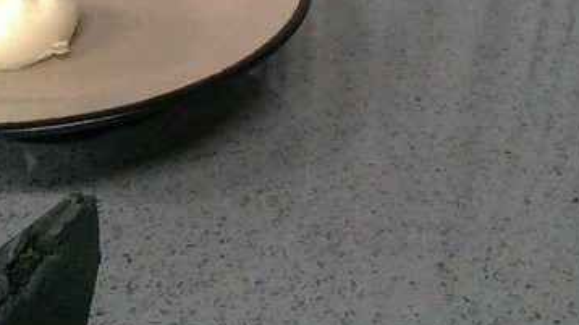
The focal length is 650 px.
How far does the cream-white bun sit to either side of the jaws in metres? Just the number. Positive means right. -0.124
Forward gap along the approach axis between gripper tips and the cream-white bun in metres? Just the number. 0.162
